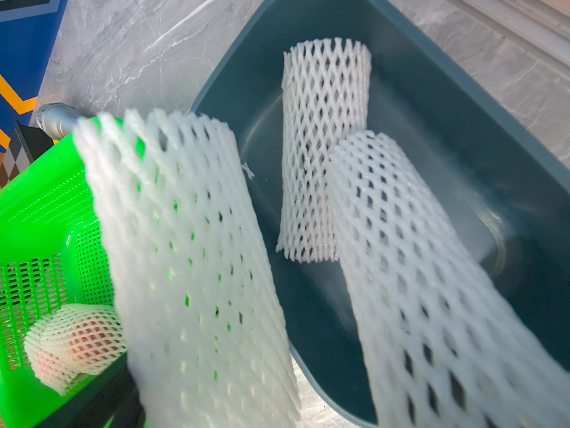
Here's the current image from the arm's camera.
Operator: Could you estimate how far the green basket near (17, 208) is from the camera? In centimetres, please.
Robot: 27.8
Operator: Could you estimate how far the netted apple near (84, 339) is from the camera? In centimetres, please.
Robot: 27.1
Operator: Could you estimate how far the blue tub near (499, 129) is from the camera? In centimetres, please.
Robot: 11.2
Operator: Could you estimate how far the spot at (26, 274) is from the camera? In centimetres, please.
Robot: 34.3
Operator: Could you estimate how far the spot at (69, 87) is from the camera? In centimetres, please.
Robot: 36.2
Operator: Could you estimate how far the spot at (158, 392) is from the camera? In centimetres, please.
Robot: 6.9
Operator: Give the depth of the spot at (507, 71) relative to the camera. In centimetres, please.
Robot: 15.8
Operator: Which is nearest the camera out of the spot at (121, 81) and the spot at (432, 142)?
Robot: spot at (432, 142)
